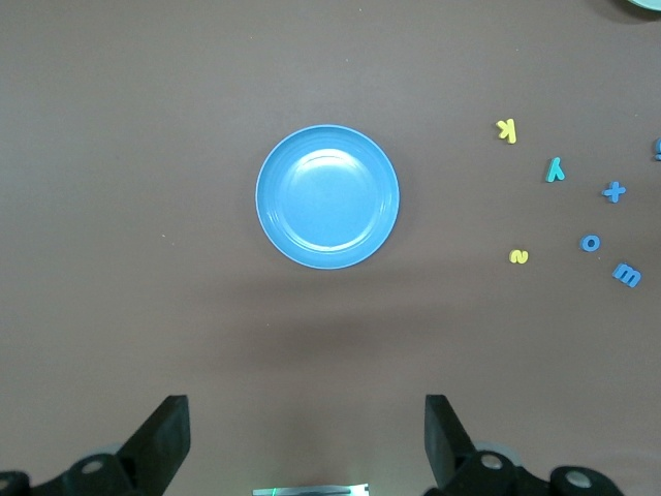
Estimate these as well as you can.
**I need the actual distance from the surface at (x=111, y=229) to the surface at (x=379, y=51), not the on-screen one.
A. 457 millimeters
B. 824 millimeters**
A

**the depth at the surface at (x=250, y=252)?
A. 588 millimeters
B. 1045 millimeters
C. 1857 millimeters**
A

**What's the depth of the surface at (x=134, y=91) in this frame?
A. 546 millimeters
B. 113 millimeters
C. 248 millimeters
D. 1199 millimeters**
A

